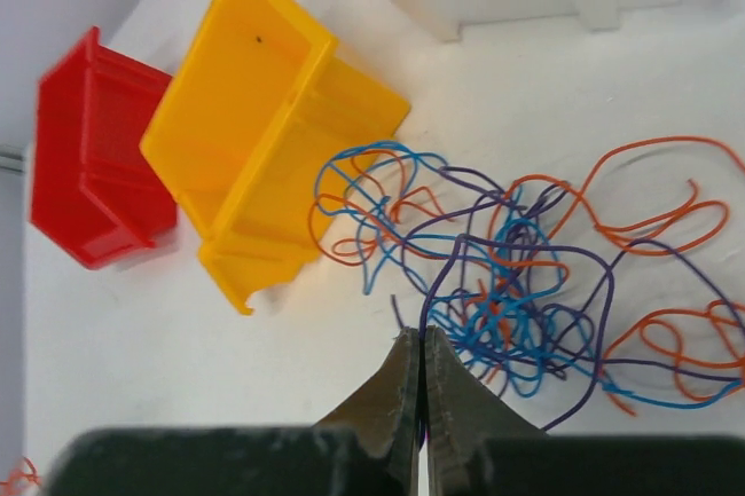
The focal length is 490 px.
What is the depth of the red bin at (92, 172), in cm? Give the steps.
Physical size ≈ 19.0 cm
Edge pixels: (103, 47), (103, 266)
Apparent size = 266 − 47 = 219 px
Depth = focal length × physical size / apparent size = 490 × 19.0 / 219 = 42.5 cm
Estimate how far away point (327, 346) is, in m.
0.319
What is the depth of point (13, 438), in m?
0.641
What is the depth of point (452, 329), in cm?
26.5
